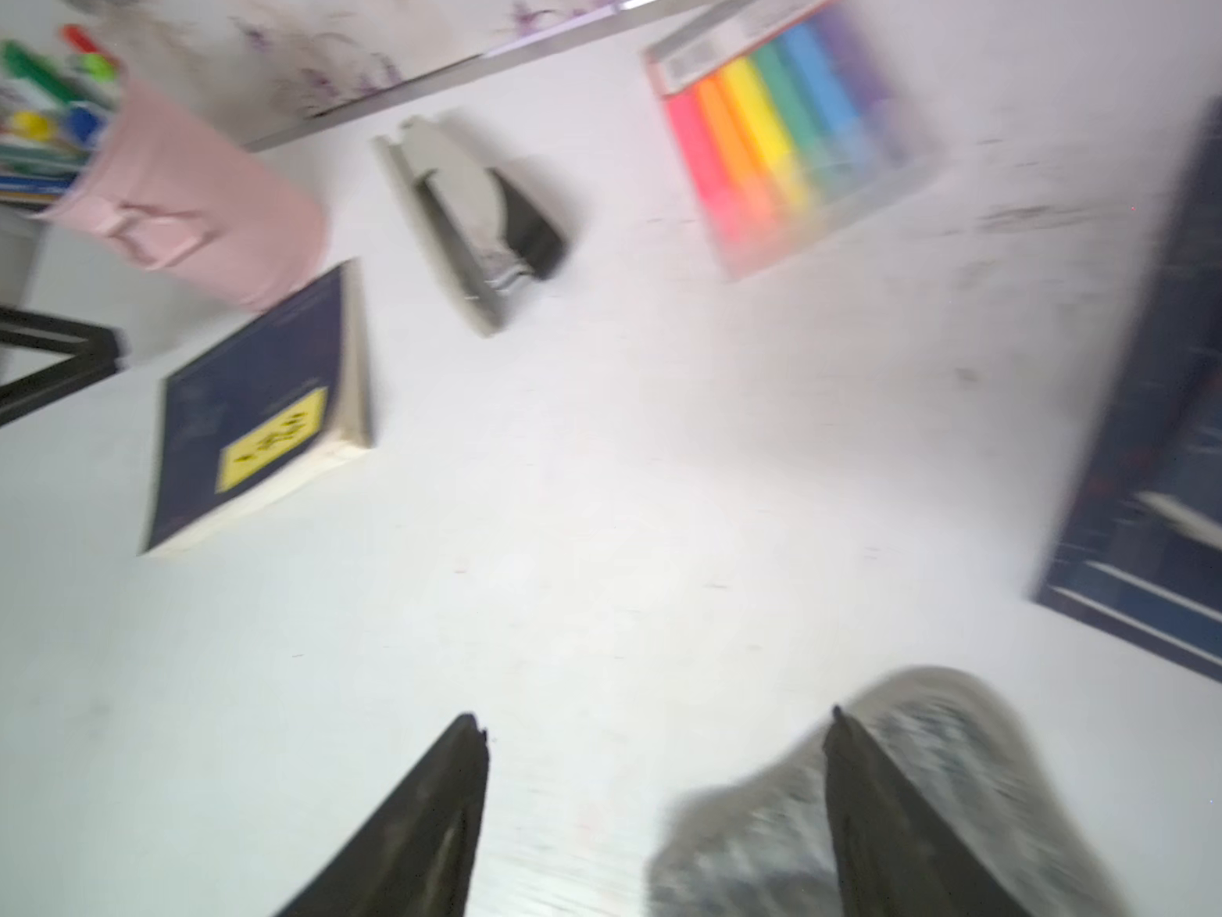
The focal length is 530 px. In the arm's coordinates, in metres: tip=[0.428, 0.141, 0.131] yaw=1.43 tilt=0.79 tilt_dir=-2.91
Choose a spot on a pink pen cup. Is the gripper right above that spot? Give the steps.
Pink pen cup: at (173, 195)
Going straight down, the gripper lands at: (748, 666)
Offset right in the image ≈ -0.295 m
Offset up in the image ≈ 0.221 m
Image right, in the arm's axes = (cos(yaw), sin(yaw)) = (cos(1.43), sin(1.43)) = (0.140, 0.990)
Image up, in the arm's axes = (-sin(yaw), cos(yaw)) = (-0.990, 0.140)
Move = offset right * image right + offset up * image up = -0.295 * (0.140, 0.990) + 0.221 * (-0.990, 0.140) = (-0.260, -0.261) m
New position = tip + move = (0.428, 0.141) + (-0.260, -0.261) = (0.168, -0.120) m
Length of the move = sqrt((-0.260)^2 + (-0.261)^2) = 0.368 m
Lined up (within 0.02 m)? 0.368 >= 0.02, so no
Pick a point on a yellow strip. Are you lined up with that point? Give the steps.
Yellow strip: at (745, 91)
Going straight down, the gripper lands at: (748, 666)
Offset right in the image ≈ 0.011 m
Offset up in the image ≈ 0.240 m
Image right, in the arm's axes = (cos(yaw), sin(yaw)) = (cos(1.43), sin(1.43)) = (0.140, 0.990)
Image up, in the arm's axes = (-sin(yaw), cos(yaw)) = (-0.990, 0.140)
Move = offset right * image right + offset up * image up = 0.011 * (0.140, 0.990) + 0.240 * (-0.990, 0.140) = (-0.236, 0.044) m
New position = tip + move = (0.428, 0.141) + (-0.236, 0.044) = (0.192, 0.185) m
Length of the move = sqrt((-0.236)^2 + 0.044^2) = 0.240 m
Lined up (within 0.02 m)? 0.240 >= 0.02, so no
